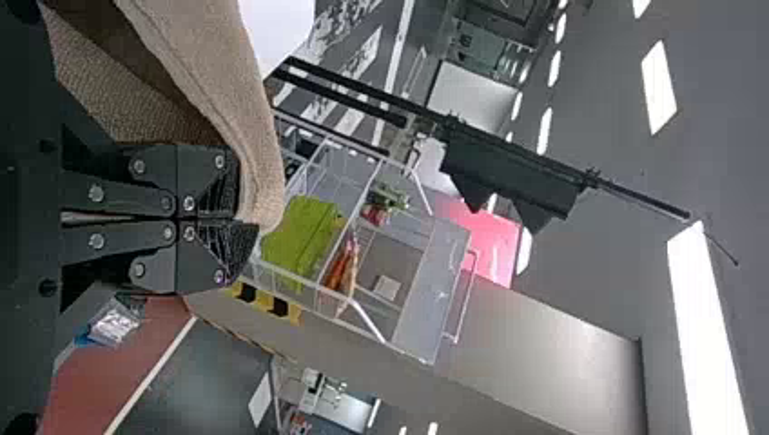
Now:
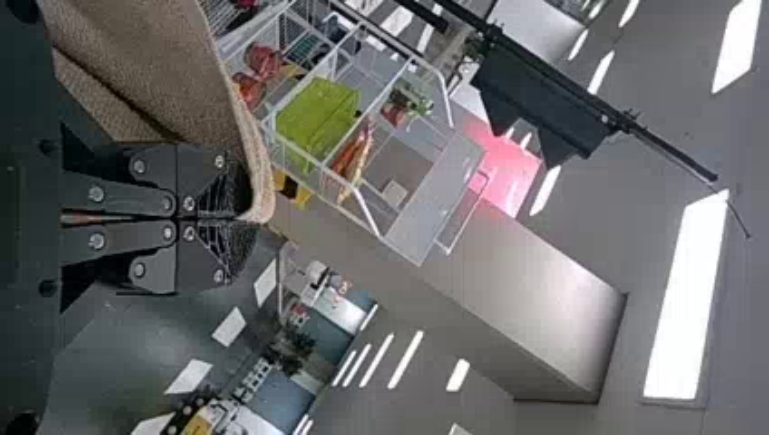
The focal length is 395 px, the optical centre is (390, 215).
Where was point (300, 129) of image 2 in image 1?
[285, 252]
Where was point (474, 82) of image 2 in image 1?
[444, 169]
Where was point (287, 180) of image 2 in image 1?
[276, 301]
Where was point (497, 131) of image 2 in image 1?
[473, 207]
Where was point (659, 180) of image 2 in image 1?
[631, 220]
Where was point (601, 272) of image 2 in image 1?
[607, 324]
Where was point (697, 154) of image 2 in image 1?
[658, 191]
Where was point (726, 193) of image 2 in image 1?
[700, 224]
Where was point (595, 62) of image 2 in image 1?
[537, 121]
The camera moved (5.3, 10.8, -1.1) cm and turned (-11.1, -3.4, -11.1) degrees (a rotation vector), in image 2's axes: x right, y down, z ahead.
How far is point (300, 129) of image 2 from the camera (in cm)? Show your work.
Same point in image 1: (285, 252)
Lens distortion: small
With the camera's turn undone = (285, 252) rotated by (11.1, 3.4, 11.1) degrees = (311, 157)
Shift in y = 157 - 129 = 28 px
Pixels from centre = 157 - 215 = -58 px
Depth = (focal length * move down - pixels from centre * move ahead) / shift = (395 * 10.8 - (-58) * (-1.1)) / 28 = (4266 - 63.8) / 28 = 4202.2 / 28 = 150.1 cm
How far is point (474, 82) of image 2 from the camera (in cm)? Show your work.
Same point in image 1: (444, 169)
Lens distortion: small
With the camera's turn undone = (444, 169) rotated by (11.1, 3.4, 11.1) degrees = (487, 103)
Shift in y = 103 - 82 = 21 px
Pixels from centre = 103 - 215 = -112 px
Depth = (focal length * move down - pixels from centre * move ahead) / shift = (395 * 10.8 - (-112) * (-1.1)) / 21 = (4266 - 123.2) / 21 = 4142.8 / 21 = 197.3 cm
